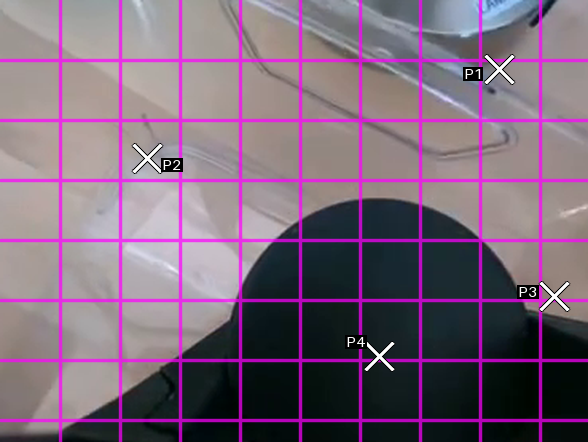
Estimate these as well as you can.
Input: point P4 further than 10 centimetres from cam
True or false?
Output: False
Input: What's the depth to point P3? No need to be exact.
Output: 21 centimetres
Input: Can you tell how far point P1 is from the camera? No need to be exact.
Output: 23 centimetres
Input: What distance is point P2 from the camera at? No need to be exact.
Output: 21 centimetres
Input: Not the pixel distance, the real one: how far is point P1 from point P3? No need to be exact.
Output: 10 centimetres
